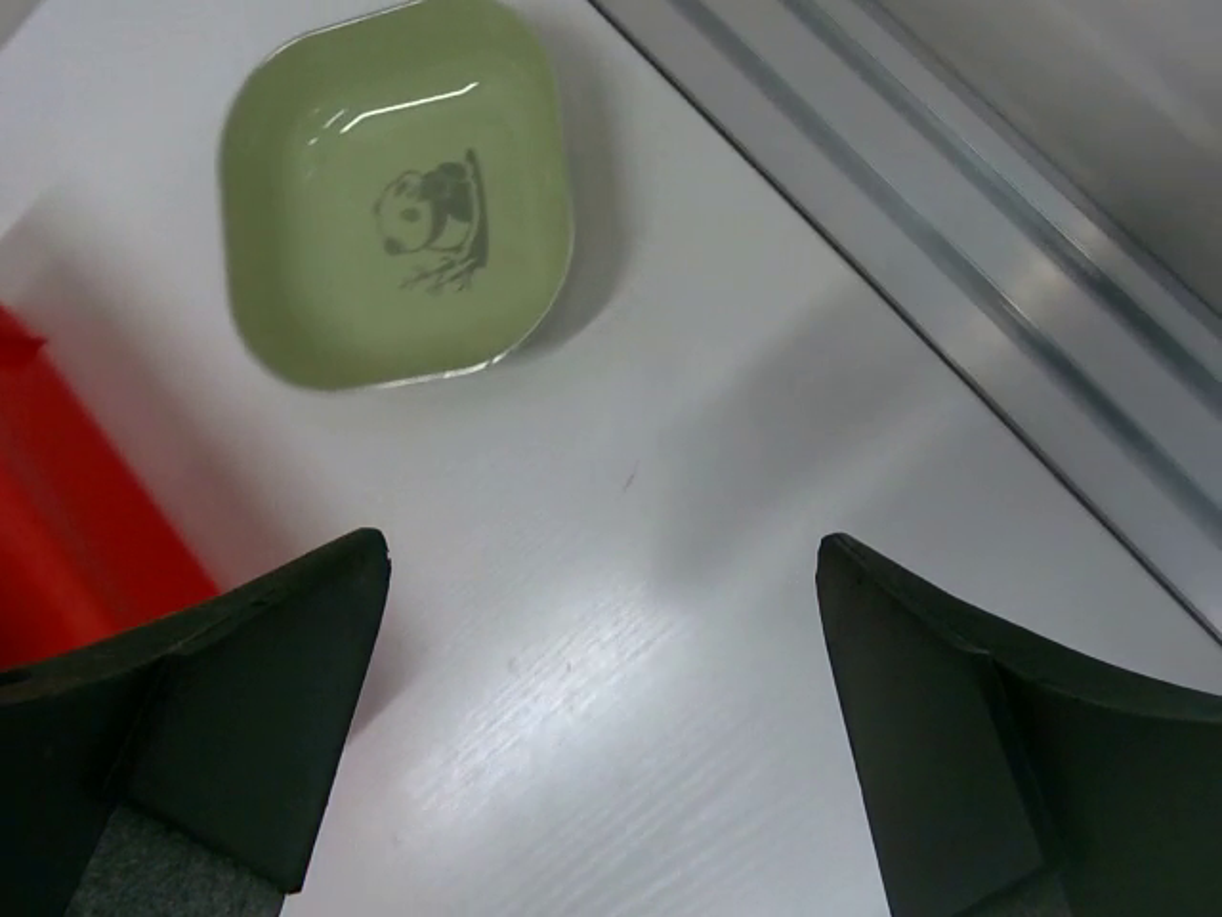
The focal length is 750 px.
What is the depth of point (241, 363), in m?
0.323
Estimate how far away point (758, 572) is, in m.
0.269
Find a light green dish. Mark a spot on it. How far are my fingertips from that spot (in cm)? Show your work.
Where the fingertips would meet: at (598, 549), depth ≈ 14.9 cm
Light green dish: at (396, 182), depth ≈ 30.7 cm
Ahead = object depth - fingertip depth = 30.7 - 14.9 = 15.8 cm
Right of the fingertips ≈ -8.9 cm
Down from the fingertips ≈ -13.0 cm
Total distance = √(ahead² + right² + down²) = √(15.8² + (-8.9)² + (-13.0)²) = 22.3 cm
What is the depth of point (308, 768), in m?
0.113
